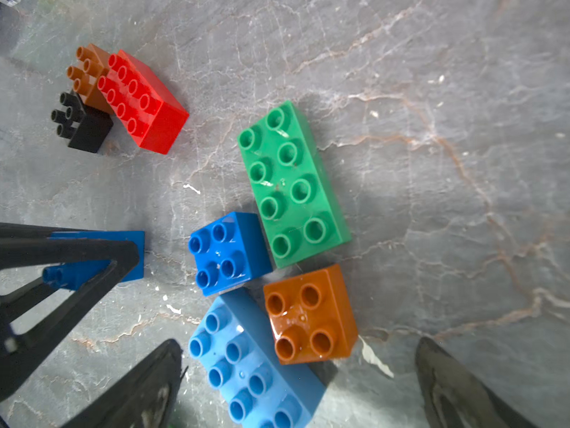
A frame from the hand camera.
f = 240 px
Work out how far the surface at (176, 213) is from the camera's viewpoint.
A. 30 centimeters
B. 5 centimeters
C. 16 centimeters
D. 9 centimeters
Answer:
C
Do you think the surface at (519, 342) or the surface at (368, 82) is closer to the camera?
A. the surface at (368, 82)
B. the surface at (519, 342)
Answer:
B
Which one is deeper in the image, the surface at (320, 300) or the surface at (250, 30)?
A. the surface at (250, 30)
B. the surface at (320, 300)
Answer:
A
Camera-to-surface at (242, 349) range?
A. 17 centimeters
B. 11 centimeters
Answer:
B
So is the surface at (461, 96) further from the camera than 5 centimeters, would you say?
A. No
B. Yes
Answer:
B
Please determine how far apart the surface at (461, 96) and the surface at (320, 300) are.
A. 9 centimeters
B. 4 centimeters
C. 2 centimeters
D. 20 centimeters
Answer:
A
